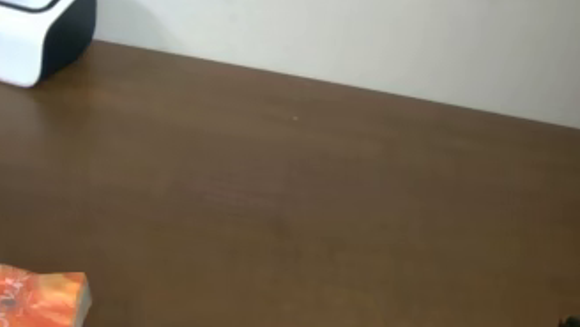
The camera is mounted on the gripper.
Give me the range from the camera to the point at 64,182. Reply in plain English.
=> From where the picture was taken, the point at 64,182 is about 39.8 centimetres away.
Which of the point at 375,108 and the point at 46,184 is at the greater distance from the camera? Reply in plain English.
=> Of the point at 375,108 and the point at 46,184, the more remote from the camera is the point at 375,108.
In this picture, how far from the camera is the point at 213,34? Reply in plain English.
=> The estimated depth of the point at 213,34 from the camera is 61.3 centimetres.
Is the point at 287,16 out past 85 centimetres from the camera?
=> no
